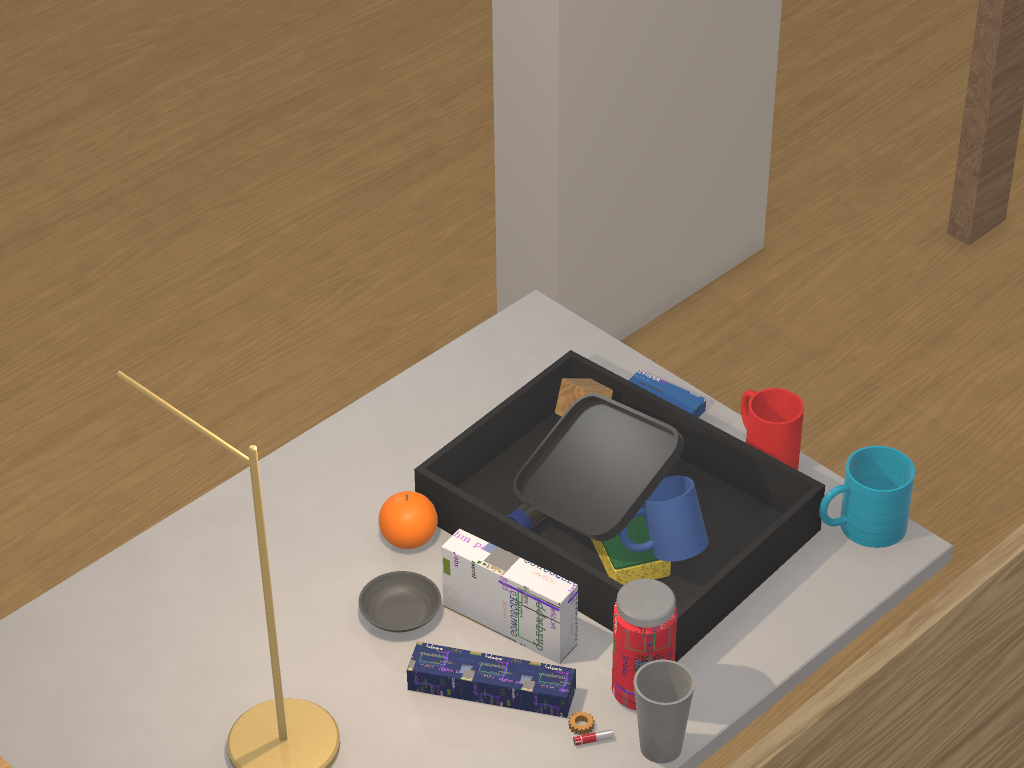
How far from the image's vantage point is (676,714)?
2.55 m

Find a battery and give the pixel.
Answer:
(593, 737)

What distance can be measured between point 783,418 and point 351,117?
2402 mm

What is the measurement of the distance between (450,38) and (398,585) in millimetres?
2811

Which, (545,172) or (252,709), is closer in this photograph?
(252,709)

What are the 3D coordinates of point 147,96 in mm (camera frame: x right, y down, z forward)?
(-814, -642, 5251)

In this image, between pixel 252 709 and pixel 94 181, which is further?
pixel 94 181

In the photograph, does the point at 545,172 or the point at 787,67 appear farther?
the point at 787,67

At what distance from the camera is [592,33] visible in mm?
4047

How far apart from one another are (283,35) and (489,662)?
3021 millimetres

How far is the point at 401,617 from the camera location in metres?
2.78

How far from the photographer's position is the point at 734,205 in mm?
4640

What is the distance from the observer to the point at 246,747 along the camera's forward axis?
8.585 feet

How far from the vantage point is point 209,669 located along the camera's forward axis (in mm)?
2726

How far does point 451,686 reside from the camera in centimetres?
267.6

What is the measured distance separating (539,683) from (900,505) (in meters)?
0.51

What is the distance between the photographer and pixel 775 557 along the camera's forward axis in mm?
2822

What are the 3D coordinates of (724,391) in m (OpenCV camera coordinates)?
(0.403, 0.014, 4.460)
